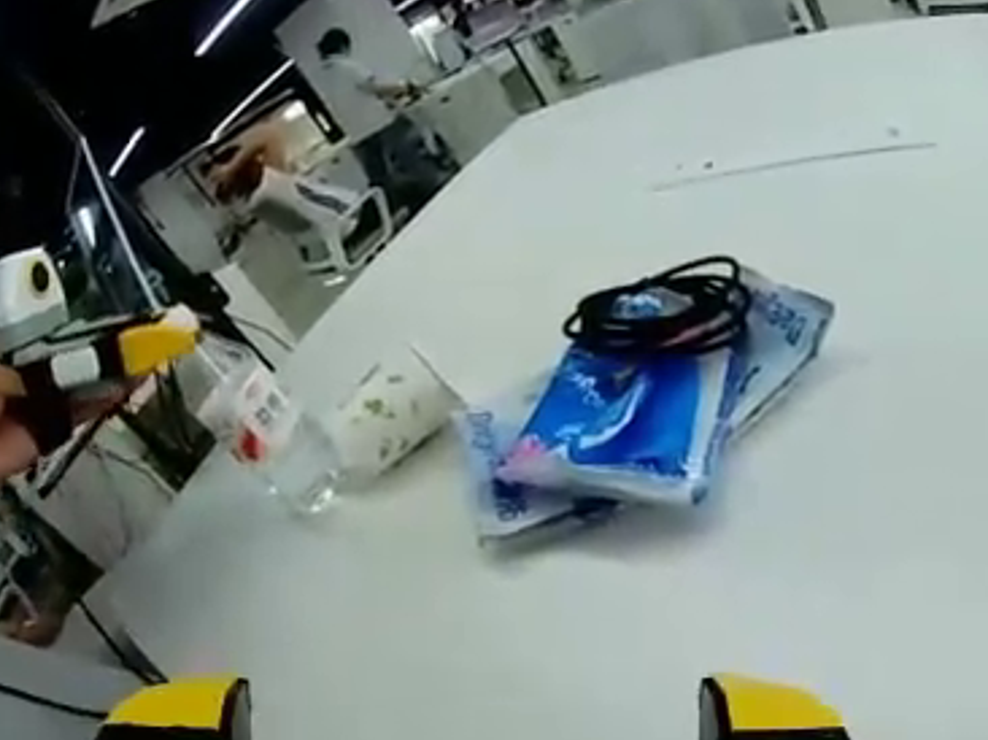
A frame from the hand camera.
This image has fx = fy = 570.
If this camera image were flipped horizontally twice, which side of the bottle located at (x=236, y=398) would the paper cup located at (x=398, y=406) be on: left or right?
Answer:
right
If the arm must grab whichever item is horizontally nearer the left edge of the image, which does it take, the paper cup or the bottle located at (x=236, y=398)?
Answer:
the bottle
